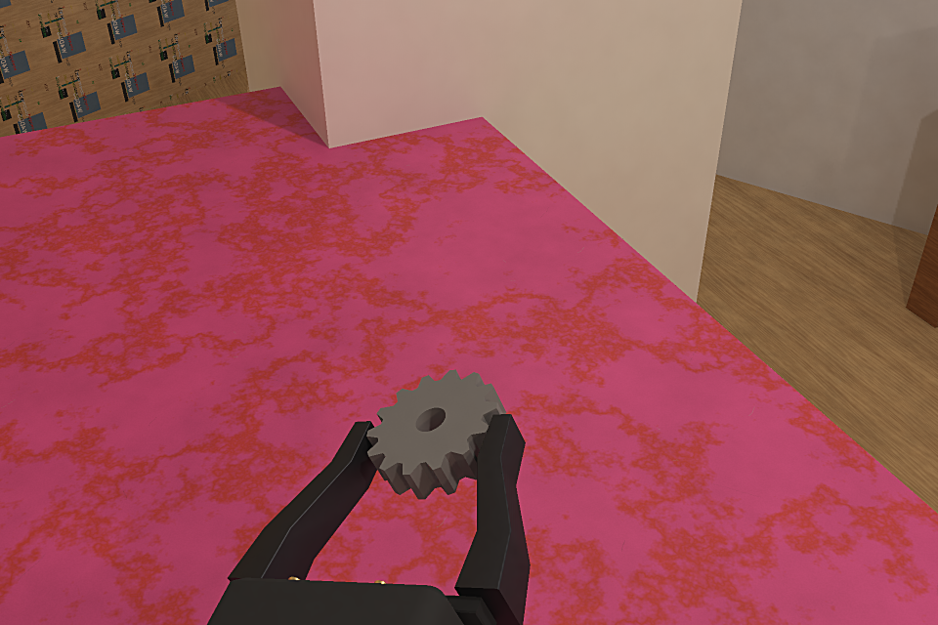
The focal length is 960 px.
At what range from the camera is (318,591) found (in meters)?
0.305

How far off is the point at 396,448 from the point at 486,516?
6.1cm

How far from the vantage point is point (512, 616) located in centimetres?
30.4

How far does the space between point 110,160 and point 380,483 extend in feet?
1.652

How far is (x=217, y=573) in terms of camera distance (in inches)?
19.84

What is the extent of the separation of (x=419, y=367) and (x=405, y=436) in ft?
0.876

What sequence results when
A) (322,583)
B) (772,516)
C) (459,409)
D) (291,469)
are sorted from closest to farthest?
1. (322,583)
2. (459,409)
3. (772,516)
4. (291,469)

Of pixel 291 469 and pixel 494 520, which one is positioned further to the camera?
pixel 291 469

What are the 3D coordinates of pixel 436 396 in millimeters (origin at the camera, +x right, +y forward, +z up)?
(-13, 386, -34)

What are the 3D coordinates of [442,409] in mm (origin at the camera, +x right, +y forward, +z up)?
(-11, 379, -38)

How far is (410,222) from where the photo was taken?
797 mm

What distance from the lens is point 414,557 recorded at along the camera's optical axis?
1.677ft

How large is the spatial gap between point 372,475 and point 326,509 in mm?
26

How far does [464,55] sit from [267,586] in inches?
27.29

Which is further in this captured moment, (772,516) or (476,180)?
(476,180)

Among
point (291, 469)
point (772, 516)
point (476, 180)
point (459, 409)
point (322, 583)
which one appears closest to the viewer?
point (322, 583)

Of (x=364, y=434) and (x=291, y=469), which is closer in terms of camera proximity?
(x=364, y=434)

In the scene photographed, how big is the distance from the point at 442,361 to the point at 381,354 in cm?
4.2

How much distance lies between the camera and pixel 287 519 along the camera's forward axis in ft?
1.180

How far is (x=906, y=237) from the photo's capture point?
228.2 cm

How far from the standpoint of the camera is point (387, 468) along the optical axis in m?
0.364

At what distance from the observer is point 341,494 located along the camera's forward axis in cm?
37.2

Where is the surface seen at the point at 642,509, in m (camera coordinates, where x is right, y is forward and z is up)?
(0.097, 0.536, -0.110)
